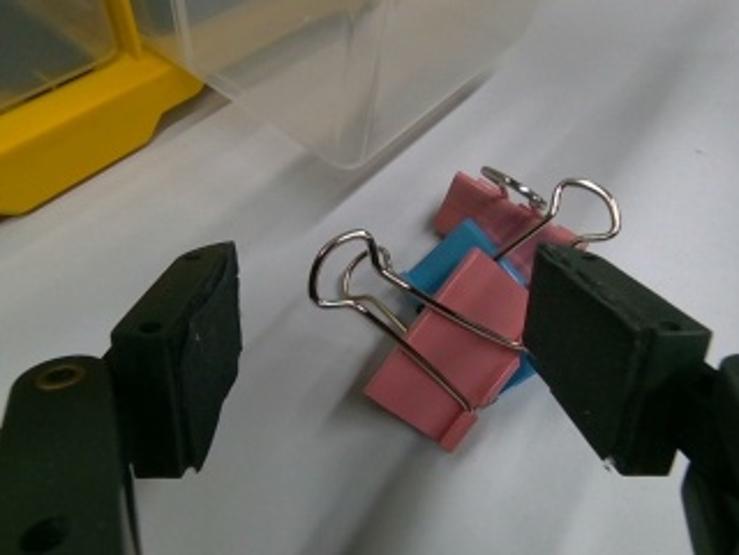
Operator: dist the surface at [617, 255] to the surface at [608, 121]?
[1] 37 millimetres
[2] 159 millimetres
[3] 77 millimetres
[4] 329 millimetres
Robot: 3
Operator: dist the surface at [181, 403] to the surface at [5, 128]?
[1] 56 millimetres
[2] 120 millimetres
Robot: 2
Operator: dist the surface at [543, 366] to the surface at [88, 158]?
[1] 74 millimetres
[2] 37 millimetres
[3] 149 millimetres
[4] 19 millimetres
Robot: 3
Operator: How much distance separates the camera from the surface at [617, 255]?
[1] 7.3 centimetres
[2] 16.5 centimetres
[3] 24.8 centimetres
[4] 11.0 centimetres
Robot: 2
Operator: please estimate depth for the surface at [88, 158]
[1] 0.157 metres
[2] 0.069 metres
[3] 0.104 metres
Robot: 1
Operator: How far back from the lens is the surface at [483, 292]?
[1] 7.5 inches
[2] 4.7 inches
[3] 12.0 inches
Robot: 2
